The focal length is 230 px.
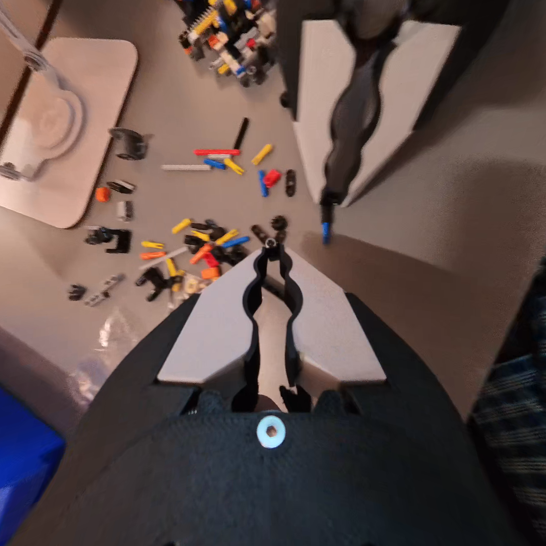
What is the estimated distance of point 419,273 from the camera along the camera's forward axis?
0.167m

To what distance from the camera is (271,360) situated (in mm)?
188

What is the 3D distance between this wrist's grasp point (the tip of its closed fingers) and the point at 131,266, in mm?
166

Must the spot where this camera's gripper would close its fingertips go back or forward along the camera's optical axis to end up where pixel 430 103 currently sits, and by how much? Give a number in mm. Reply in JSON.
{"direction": "back", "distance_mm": 35}

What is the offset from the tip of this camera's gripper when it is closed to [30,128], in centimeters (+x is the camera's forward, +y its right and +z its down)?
(13.5, -30.4, -16.6)

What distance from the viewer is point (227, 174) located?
0.708 ft

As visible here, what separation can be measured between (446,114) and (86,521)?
0.868ft

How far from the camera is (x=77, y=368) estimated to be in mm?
234

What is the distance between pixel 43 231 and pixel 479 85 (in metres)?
0.445

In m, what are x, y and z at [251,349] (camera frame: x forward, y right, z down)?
(0.072, -0.007, 0.024)

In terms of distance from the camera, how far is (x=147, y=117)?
0.812ft

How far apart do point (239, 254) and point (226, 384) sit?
14.2 cm

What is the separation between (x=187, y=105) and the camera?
23.5 centimetres

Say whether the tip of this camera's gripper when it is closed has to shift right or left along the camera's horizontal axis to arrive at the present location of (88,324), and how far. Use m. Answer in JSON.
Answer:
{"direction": "left", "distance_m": 0.192}

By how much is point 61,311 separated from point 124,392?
270 millimetres

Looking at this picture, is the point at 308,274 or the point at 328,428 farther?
the point at 308,274

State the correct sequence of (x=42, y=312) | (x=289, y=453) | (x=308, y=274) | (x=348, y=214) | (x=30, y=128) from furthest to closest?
(x=30, y=128), (x=42, y=312), (x=348, y=214), (x=308, y=274), (x=289, y=453)

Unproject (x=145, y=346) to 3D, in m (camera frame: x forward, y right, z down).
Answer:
(0.073, -0.041, 0.023)

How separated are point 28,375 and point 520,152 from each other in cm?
49.0

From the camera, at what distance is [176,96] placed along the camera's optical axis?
241 mm

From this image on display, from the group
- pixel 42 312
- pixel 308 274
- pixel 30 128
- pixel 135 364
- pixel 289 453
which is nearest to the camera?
pixel 289 453

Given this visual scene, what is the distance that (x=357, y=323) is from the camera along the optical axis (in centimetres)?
8.1

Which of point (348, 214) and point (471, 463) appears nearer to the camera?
point (471, 463)

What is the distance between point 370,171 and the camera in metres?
0.147

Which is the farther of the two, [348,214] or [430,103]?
[348,214]

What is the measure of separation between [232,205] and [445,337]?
0.197 m

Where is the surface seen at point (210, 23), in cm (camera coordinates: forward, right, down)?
(20.9, -5.8, -22.8)
